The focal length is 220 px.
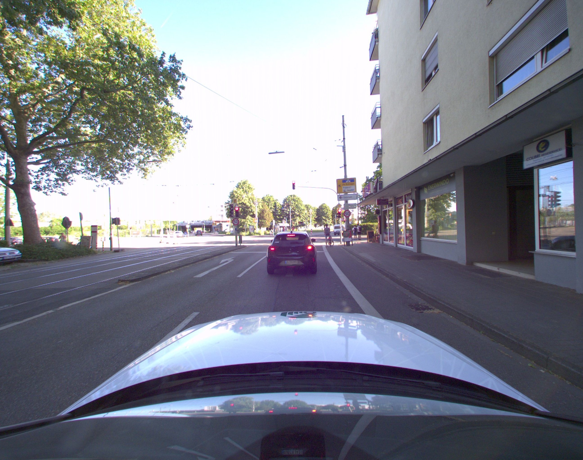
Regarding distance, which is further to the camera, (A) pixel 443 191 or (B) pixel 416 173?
(A) pixel 443 191

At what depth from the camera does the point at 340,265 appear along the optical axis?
8833 mm

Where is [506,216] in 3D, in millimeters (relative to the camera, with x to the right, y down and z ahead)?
(6919, -397, 7146)

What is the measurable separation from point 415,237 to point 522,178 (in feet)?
14.4

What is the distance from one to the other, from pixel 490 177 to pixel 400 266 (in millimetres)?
3916

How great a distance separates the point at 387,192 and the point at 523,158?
287 inches

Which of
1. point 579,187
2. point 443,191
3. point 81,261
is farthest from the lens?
point 81,261

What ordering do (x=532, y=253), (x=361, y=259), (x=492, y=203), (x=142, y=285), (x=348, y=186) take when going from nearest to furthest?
(x=532, y=253) → (x=142, y=285) → (x=492, y=203) → (x=361, y=259) → (x=348, y=186)

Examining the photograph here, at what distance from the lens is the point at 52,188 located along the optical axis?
1764cm

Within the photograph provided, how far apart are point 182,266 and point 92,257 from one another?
11.4 metres

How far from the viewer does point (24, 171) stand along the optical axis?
47.7 ft

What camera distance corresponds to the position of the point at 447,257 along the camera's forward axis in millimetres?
8322

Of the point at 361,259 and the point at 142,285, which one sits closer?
the point at 142,285

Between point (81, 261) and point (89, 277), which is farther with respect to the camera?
point (81, 261)

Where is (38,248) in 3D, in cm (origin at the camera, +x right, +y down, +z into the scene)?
(-1603, 123, 1358)

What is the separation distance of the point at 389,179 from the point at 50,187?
26.5 meters

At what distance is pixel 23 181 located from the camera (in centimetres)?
1398

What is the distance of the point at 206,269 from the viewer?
8424 millimetres

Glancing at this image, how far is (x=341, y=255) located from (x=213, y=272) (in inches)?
275

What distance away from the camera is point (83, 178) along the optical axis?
22765 mm

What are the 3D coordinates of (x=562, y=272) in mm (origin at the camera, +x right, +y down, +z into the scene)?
(5352, 863, 4378)

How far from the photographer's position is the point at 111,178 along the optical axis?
70.4 ft

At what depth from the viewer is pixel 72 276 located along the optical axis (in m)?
7.72
